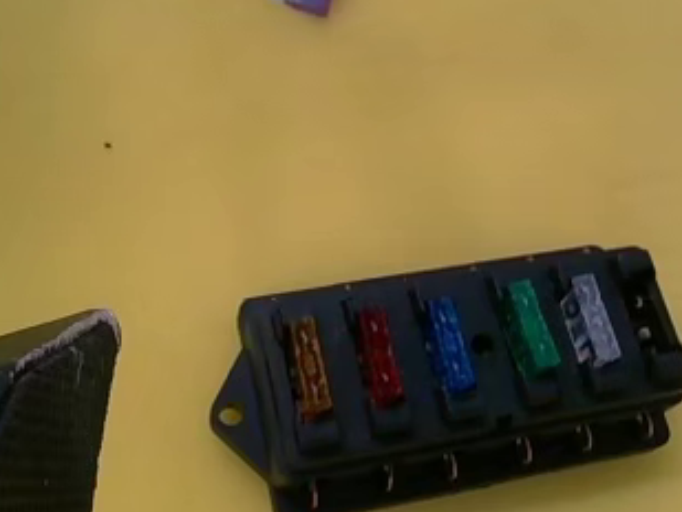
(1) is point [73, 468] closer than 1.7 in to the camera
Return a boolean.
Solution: False
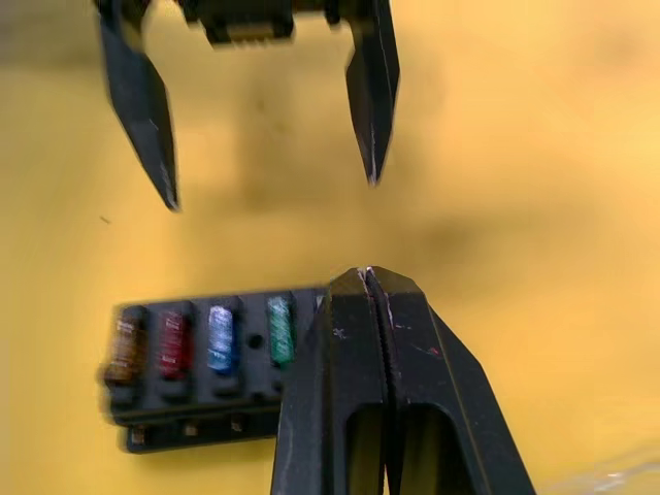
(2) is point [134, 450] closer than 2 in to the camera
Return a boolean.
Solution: False
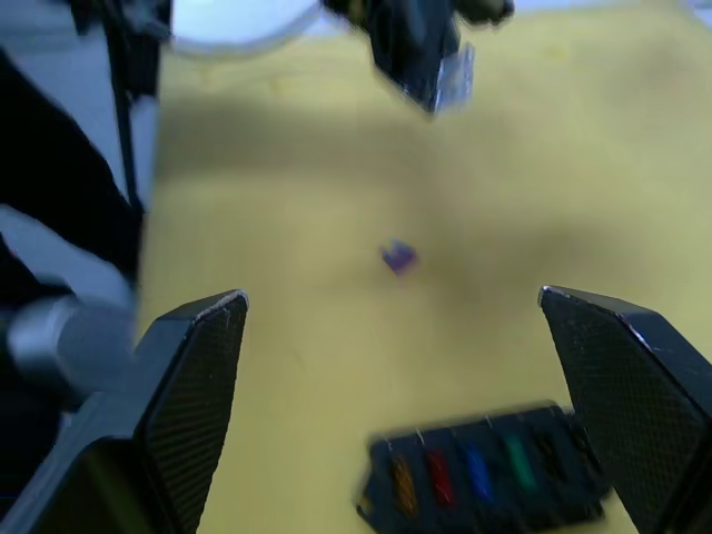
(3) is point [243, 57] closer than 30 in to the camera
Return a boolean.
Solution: True
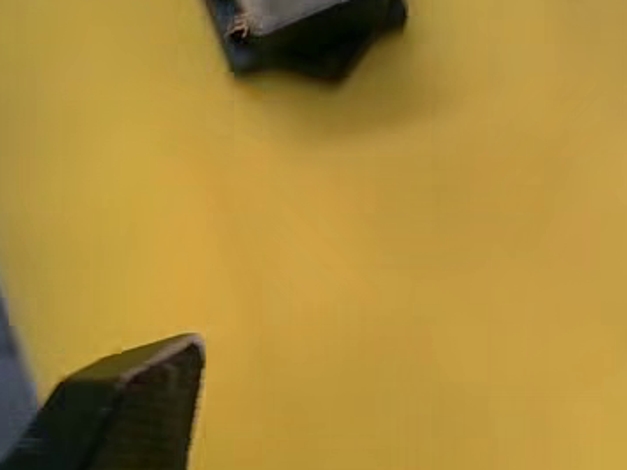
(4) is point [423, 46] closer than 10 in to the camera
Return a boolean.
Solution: True
